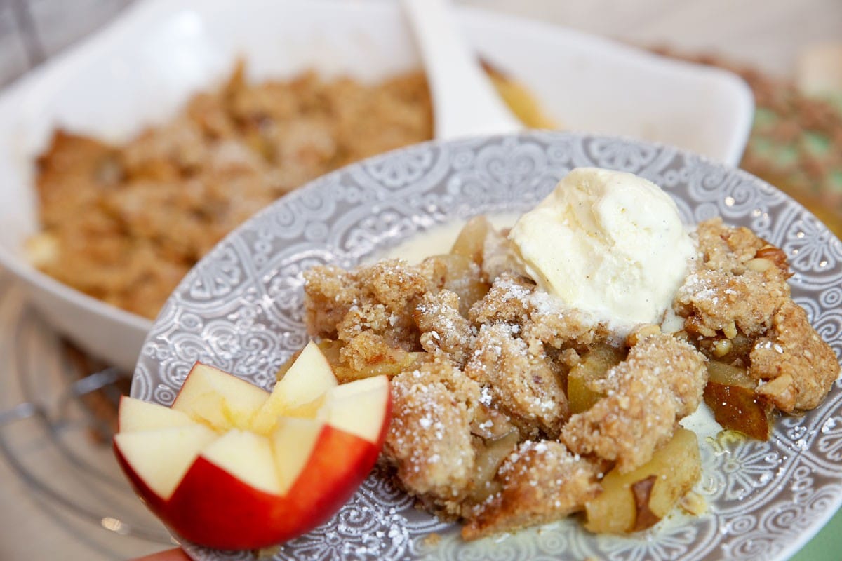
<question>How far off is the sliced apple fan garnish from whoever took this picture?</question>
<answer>298mm.</answer>
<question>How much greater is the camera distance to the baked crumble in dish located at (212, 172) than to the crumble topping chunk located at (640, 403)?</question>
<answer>239mm.</answer>
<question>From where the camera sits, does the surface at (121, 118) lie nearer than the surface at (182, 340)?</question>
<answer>No.</answer>
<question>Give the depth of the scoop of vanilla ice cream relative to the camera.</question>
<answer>331mm.</answer>
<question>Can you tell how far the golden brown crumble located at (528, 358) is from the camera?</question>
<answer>321mm.</answer>
